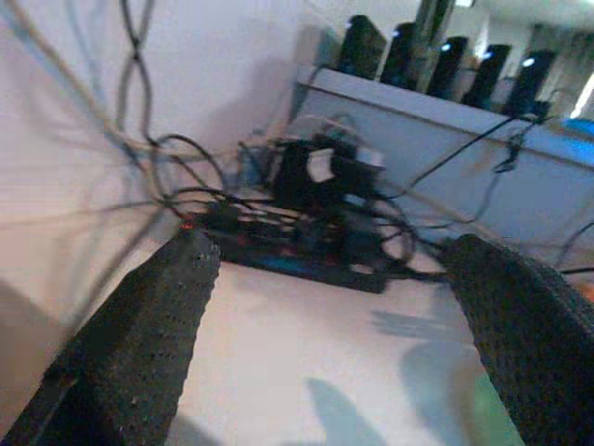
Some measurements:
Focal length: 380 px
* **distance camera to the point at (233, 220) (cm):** 42.2
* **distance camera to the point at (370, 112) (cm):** 67.9
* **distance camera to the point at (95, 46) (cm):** 34.1
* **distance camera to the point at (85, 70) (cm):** 34.4
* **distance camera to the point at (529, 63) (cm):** 58.9
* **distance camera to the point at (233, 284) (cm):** 38.4
